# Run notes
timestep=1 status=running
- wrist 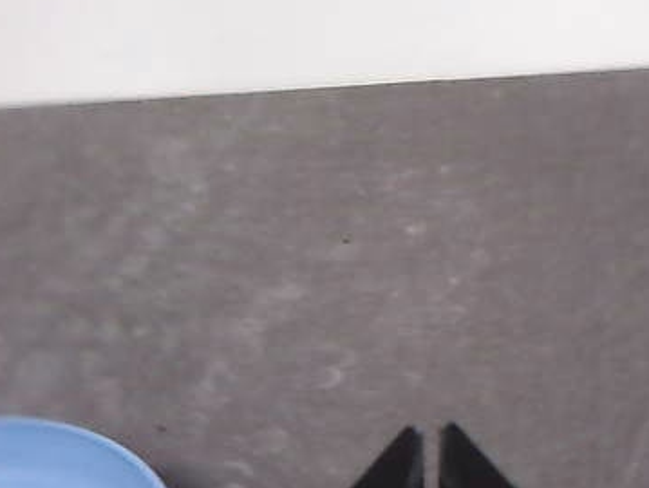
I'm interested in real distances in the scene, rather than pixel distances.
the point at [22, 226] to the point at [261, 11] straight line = 10.6 inches
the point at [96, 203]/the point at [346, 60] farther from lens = The point at [346, 60]
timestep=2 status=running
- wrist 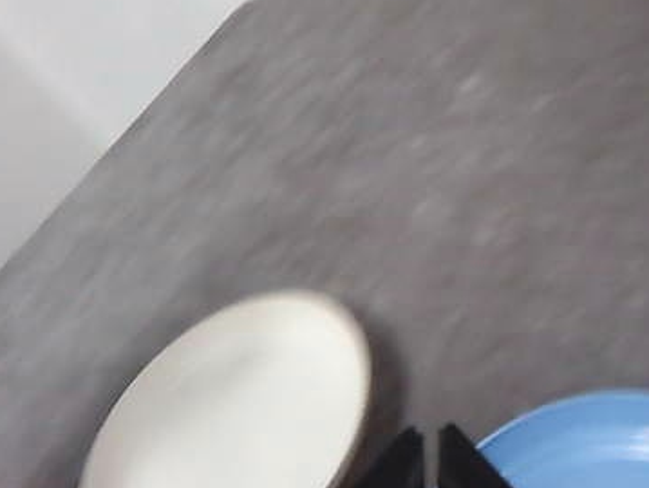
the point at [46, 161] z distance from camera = 53.0 inches
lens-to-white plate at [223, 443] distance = 20.6 inches
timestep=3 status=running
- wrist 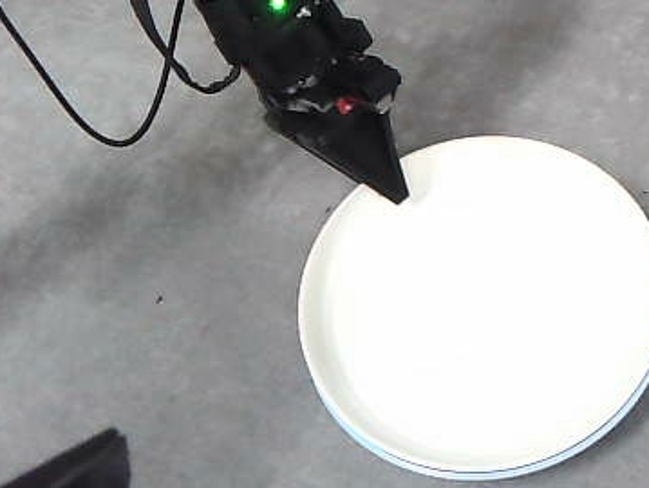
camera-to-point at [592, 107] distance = 20.9 inches
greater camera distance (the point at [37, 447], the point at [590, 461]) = The point at [37, 447]
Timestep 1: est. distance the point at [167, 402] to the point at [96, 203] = 9.2 inches
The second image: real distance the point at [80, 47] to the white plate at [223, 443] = 34.7 inches
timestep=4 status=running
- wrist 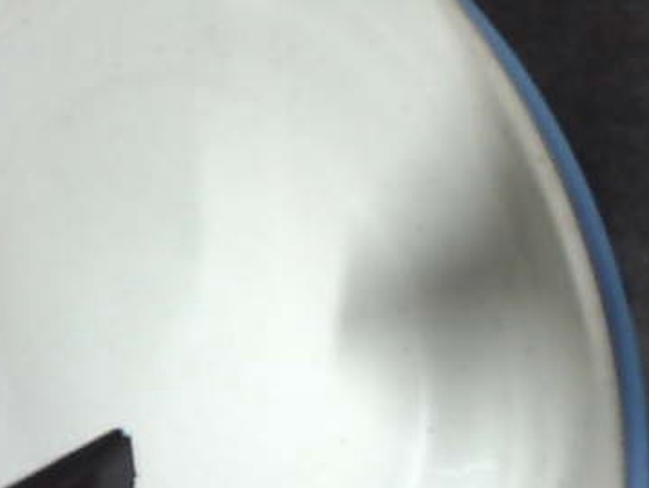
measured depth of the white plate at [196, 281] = 6.9 inches
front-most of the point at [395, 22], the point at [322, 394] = The point at [395, 22]
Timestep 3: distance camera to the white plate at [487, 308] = 18.2 inches
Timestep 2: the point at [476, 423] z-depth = 17.3 inches
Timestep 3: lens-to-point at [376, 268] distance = 19.2 inches
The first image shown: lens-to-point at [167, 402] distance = 14.2 inches
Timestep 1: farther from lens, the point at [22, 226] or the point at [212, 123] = The point at [212, 123]
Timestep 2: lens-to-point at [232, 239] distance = 26.7 inches
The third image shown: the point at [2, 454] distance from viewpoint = 19.8 inches
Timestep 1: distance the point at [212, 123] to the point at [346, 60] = 4.9 inches
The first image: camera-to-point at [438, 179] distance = 20.7 inches
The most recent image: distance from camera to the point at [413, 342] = 5.7 inches
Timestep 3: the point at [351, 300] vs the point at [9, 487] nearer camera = The point at [9, 487]
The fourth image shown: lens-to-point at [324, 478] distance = 6.4 inches
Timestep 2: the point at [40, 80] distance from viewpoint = 52.0 inches
